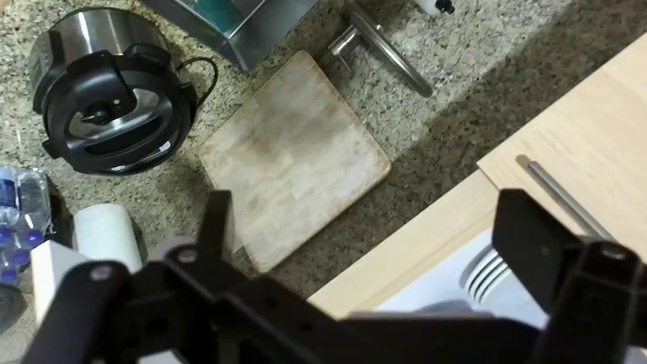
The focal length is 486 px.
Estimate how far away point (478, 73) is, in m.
0.91
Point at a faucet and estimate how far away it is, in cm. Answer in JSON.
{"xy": [387, 49], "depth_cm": 78.2}
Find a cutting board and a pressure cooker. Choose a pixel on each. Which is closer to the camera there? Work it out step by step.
Cutting board: pixel (297, 154), depth ≈ 105.6 cm
Pressure cooker: pixel (115, 94), depth ≈ 70.2 cm
Comparison: 70.2 < 105.6
Answer: pressure cooker
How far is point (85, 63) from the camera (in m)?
0.70
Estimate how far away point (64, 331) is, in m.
0.09
